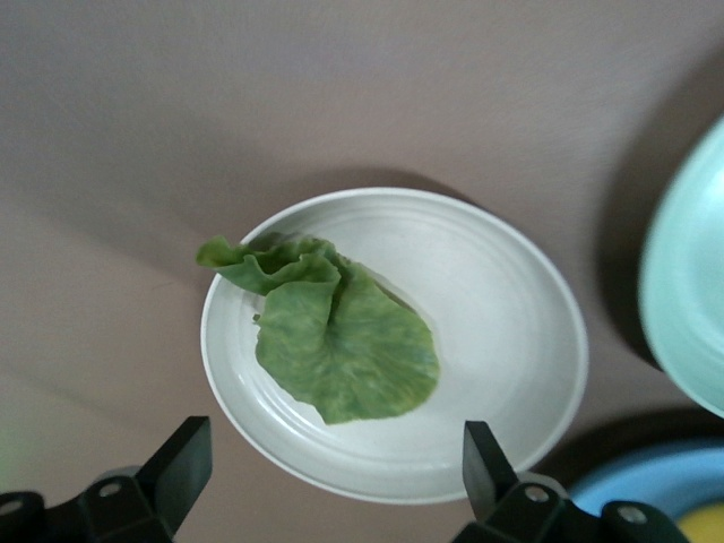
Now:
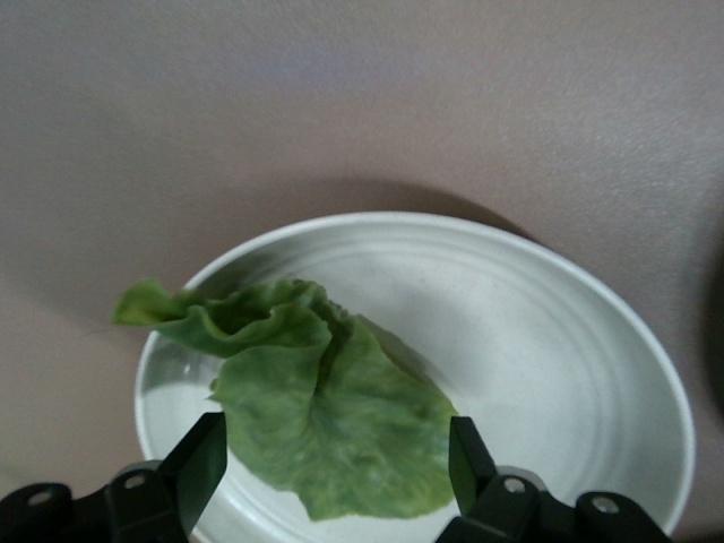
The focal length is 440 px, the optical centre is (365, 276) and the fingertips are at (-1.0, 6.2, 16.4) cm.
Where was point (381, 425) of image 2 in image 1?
[376, 345]
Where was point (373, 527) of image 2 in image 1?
[372, 428]
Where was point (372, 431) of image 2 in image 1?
[370, 350]
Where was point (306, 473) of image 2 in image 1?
[322, 385]
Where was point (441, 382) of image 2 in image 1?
[418, 310]
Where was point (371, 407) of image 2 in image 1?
[369, 330]
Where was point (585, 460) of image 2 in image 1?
[523, 365]
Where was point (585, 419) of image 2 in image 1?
[520, 334]
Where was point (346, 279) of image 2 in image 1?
[349, 237]
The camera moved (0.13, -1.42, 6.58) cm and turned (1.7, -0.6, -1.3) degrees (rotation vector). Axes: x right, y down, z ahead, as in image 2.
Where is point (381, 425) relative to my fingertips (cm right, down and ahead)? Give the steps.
Match in image 1: (376, 345)
Lens distortion: small
Corrected for the turn = (376, 345) rotated by (-1.7, 0.6, 1.3) degrees = (379, 359)
Shift in y = 359 - 425 = -66 px
Pixels from centre = 359 - 276 = 83 px
Depth = (focal length * move down - pixels from centre * move ahead) / shift = (440 * (-1.42) - 83 * 6.58) / (-66) = (-624.8 - 546.14) / (-66) = -1170.94 / (-66) = 17.7 cm
Right of the camera = (x - centre x) * depth / focal length = (381 - 365) * 17.7 / 440 = 0.6 cm
Down from the camera = (y - centre y) * depth / focal length = (425 - 276) * 17.7 / 440 = 6.0 cm
Offset = (right, down, depth) - fingertips = (0.6, 6.0, 17.7) - (-1.0, 6.2, 16.4) = (1.6, -0.2, 1.3) cm
If I closed now, would that point be between the fingertips? maybe
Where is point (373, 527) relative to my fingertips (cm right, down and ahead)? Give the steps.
Match in image 1: (372, 428)
Lens distortion: small
Corrected for the turn = (372, 428) rotated by (-1.7, 0.6, 1.3) degrees = (373, 443)
Shift in y = 443 - 527 = -84 px
Pixels from centre = 443 - 276 = 167 px
Depth = (focal length * move down - pixels from centre * move ahead) / shift = (440 * (-1.42) - 167 * 6.58) / (-84) = (-624.8 - 1098.86) / (-84) = -1723.66 / (-84) = 20.5 cm
Right of the camera = (x - centre x) * depth / focal length = (373 - 365) * 20.5 / 440 = 0.4 cm
Down from the camera = (y - centre y) * depth / focal length = (527 - 276) * 20.5 / 440 = 11.7 cm
Offset = (right, down, depth) - fingertips = (0.4, 11.7, 20.5) - (-1.0, 6.2, 16.4) = (1.4, 5.5, 4.1) cm
If I closed now, would that point be between the fingertips? no
